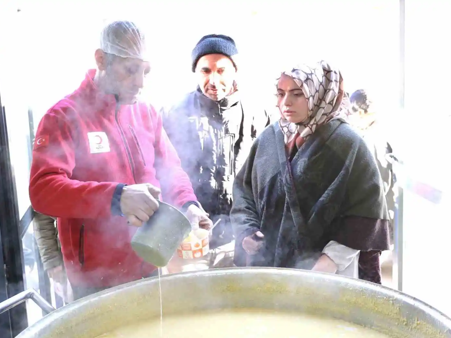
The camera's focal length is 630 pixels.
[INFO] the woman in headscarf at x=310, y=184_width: 57 centimetres.
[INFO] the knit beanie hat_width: 17 centimetres.
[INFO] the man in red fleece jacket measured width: 61 centimetres.
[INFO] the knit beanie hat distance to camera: 246 centimetres.
